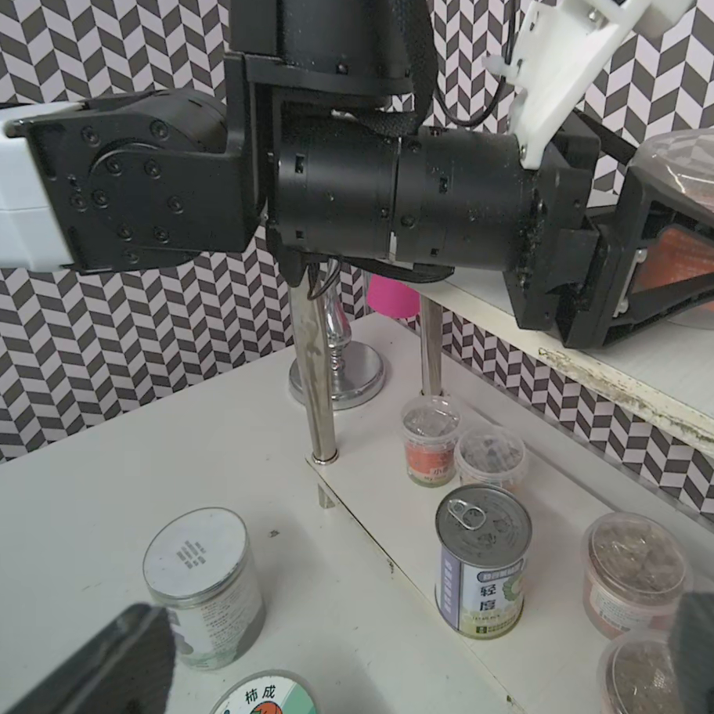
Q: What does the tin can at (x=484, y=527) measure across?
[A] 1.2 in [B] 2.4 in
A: B
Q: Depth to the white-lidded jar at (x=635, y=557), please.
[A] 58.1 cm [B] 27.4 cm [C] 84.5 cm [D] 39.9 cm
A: D
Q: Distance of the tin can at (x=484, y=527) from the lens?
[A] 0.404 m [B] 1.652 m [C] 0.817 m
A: A
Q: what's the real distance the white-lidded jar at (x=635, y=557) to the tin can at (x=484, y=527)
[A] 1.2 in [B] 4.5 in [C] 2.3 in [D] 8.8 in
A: B
